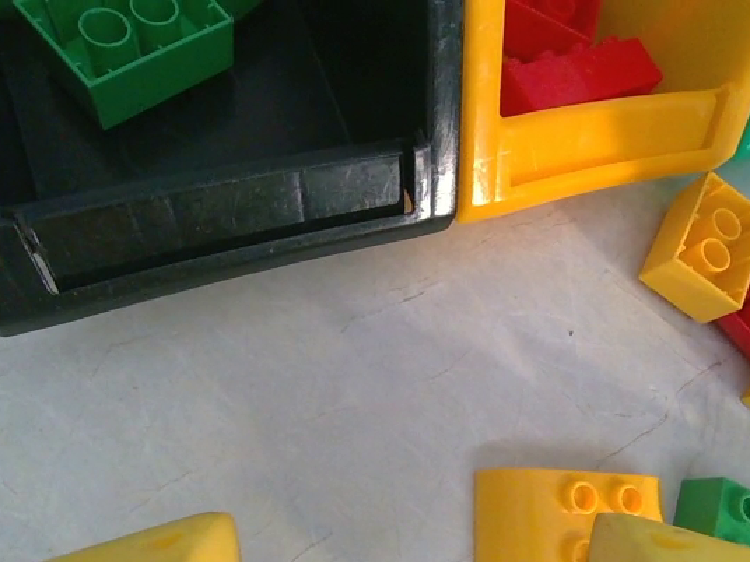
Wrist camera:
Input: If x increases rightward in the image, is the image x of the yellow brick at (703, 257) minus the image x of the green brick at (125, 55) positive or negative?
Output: positive
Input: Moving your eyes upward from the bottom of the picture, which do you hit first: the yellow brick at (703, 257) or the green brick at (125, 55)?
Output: the yellow brick
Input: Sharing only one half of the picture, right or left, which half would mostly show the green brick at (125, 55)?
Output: left
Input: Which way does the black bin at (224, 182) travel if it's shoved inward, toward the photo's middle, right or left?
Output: right
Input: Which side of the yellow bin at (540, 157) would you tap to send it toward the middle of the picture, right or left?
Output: right
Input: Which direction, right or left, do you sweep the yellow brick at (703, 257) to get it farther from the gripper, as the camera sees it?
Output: right
